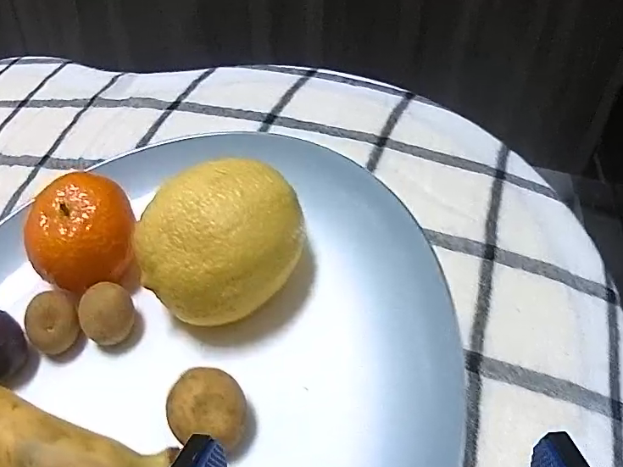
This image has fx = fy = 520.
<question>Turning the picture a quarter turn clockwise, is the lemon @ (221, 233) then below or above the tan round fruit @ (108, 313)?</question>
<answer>below</answer>
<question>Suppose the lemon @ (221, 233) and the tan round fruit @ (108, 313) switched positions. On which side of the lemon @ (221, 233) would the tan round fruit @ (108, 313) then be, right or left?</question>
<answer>right</answer>
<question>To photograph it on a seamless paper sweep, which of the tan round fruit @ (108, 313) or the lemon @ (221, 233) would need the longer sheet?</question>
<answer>the lemon</answer>
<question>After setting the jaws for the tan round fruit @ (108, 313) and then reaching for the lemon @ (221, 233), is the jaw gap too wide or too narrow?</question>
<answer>too narrow</answer>
